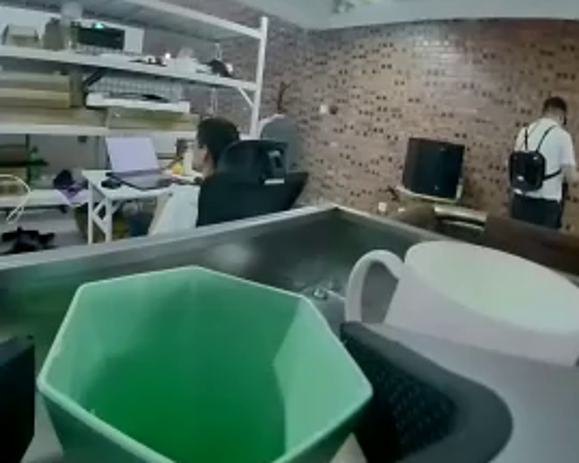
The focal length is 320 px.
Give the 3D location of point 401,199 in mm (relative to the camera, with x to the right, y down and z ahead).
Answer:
(1213, -326, 3596)

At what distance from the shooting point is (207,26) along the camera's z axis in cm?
205.7

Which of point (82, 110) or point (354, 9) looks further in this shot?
point (354, 9)

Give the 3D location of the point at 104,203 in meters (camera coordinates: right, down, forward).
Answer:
(-1.035, -0.139, 1.632)

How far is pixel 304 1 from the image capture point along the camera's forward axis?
334.9 centimetres

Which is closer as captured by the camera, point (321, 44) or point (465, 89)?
point (465, 89)

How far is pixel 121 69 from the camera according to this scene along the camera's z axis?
5.283ft

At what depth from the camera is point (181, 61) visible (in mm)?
1924

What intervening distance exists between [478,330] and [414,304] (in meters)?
0.028

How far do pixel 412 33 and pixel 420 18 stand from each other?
0.615 feet

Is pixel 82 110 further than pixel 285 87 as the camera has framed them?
No

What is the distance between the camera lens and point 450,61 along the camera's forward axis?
119.84 inches

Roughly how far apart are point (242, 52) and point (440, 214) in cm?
514.8

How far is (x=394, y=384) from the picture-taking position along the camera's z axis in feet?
0.336

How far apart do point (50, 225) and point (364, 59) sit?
146.42 inches

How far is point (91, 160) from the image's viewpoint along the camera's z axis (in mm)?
2025

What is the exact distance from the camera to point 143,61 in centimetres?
169.5
